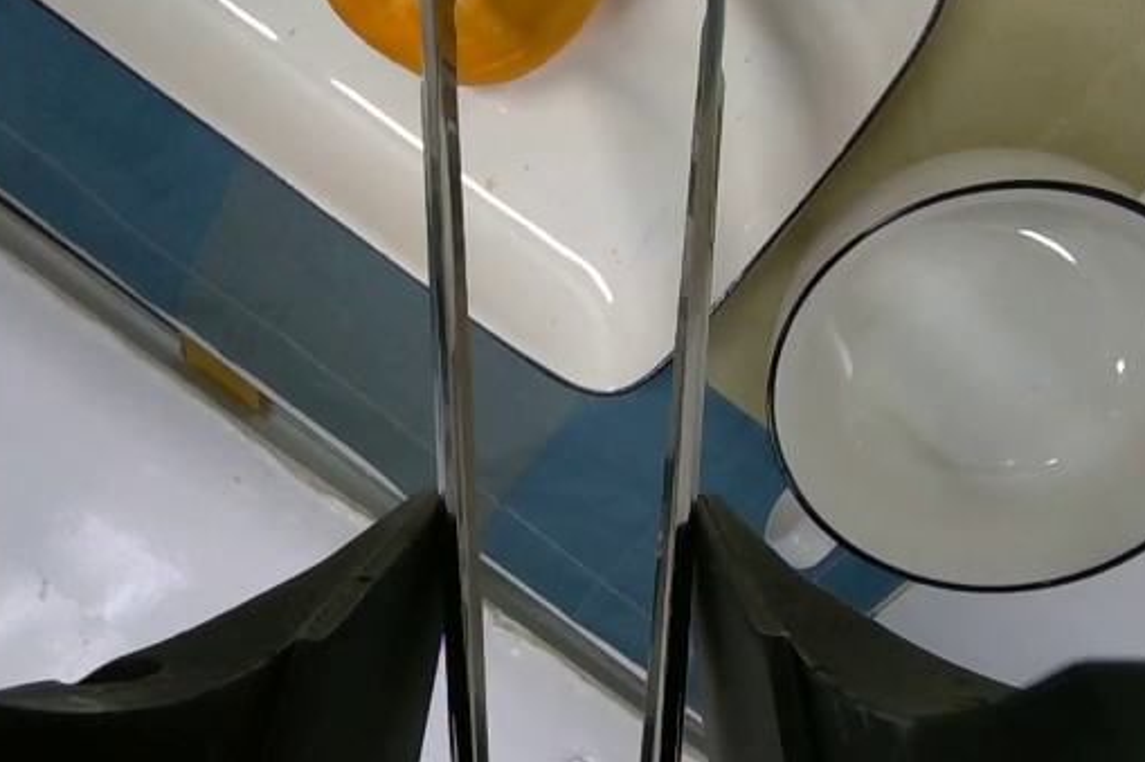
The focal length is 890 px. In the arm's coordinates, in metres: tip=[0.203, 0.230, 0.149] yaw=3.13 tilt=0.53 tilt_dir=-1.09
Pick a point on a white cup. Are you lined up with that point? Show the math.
White cup: at (1011, 383)
Going straight down, the gripper lands at: (689, 317)
Gap right in the image ≈ 0.089 m
Gap up in the image ≈ -0.016 m
Image right, in the arm's axes = (cos(yaw), sin(yaw)) = (cos(3.13), sin(3.13)) = (-1.000, 0.012)
Image up, in the arm's axes = (-sin(yaw), cos(yaw)) = (-0.012, -1.000)
Move = gap right × image right + gap up × image up = 0.089 × (-1.000, 0.012) + (-0.016) × (-0.012, -1.000) = (-0.089, 0.017) m
Target = tip + move = (0.203, 0.230) + (-0.089, 0.017) = (0.114, 0.247) m
Distance to move = √((-0.089)² + 0.017²) = 0.091 m
Lined up (within 0.02 m)? 0.091 ≥ 0.02, so no
